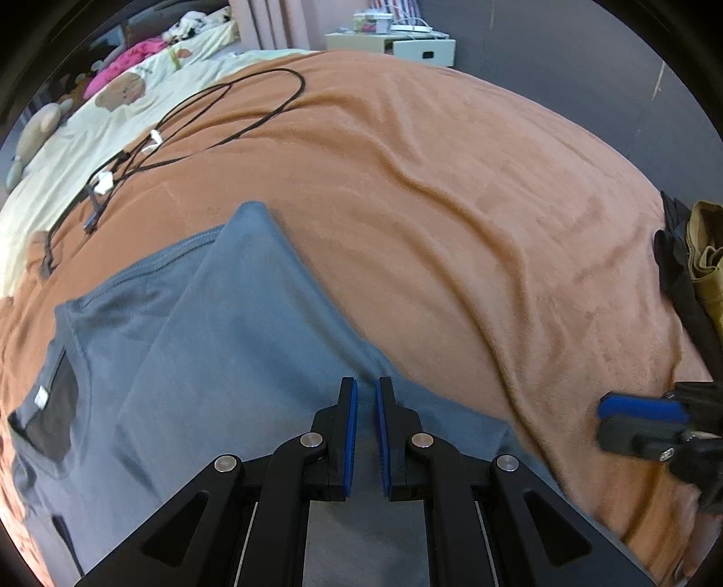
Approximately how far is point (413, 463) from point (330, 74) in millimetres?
337

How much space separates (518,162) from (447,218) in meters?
0.11

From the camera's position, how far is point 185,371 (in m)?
0.13

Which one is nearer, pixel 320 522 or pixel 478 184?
pixel 320 522

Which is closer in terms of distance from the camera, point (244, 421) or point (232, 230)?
point (244, 421)

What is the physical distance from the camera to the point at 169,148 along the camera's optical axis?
0.20 metres

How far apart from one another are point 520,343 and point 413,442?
9.1 cm

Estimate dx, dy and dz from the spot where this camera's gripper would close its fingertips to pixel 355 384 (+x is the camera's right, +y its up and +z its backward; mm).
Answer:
(-3, 5, 18)

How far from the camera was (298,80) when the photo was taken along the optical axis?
22.6 centimetres

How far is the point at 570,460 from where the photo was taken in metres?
0.10

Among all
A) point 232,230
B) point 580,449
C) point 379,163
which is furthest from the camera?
point 379,163

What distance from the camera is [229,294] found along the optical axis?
0.14 m

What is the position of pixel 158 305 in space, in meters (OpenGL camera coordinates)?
(-0.140, 0.004, -0.153)

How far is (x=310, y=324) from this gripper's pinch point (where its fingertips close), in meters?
0.04

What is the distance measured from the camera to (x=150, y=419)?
0.375 feet

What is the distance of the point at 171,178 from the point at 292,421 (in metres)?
0.22

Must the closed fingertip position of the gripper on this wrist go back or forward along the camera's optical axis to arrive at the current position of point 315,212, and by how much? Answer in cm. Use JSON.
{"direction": "forward", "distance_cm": 4.3}

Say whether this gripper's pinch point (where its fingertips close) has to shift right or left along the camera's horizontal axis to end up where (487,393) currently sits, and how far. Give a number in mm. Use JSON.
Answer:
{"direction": "right", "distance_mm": 62}

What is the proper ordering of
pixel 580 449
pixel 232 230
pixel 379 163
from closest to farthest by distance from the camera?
pixel 580 449 < pixel 232 230 < pixel 379 163

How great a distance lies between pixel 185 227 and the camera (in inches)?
6.71

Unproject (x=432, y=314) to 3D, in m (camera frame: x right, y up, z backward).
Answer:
(0.036, -0.001, -0.141)

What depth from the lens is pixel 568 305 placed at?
0.13m

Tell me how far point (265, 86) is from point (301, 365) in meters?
0.32

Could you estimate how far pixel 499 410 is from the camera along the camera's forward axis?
11.8 centimetres

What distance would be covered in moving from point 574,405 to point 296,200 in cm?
21.4

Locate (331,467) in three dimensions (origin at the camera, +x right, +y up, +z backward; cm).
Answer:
(-0.8, -4.2, -6.7)

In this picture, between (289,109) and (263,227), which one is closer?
(263,227)
